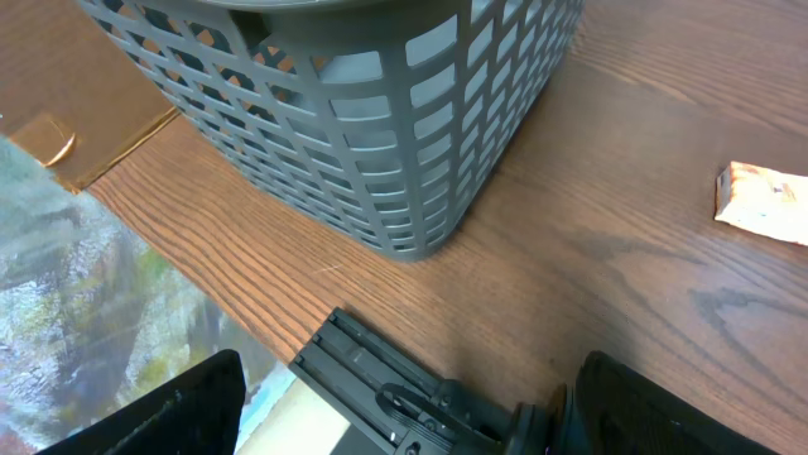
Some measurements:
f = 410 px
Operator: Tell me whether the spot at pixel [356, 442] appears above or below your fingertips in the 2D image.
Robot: The spot at pixel [356, 442] appears below the fingertips in the 2D image.
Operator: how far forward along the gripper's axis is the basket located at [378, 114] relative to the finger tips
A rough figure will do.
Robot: About 12 centimetres.
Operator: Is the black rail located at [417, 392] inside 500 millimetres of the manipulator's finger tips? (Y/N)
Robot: Y
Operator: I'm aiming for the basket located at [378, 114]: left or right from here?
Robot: I'd say left.
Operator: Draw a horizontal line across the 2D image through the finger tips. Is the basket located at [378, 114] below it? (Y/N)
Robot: N.
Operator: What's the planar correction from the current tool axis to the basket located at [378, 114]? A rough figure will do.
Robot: It's 1 centimetre left and 4 centimetres up in the gripper's frame.
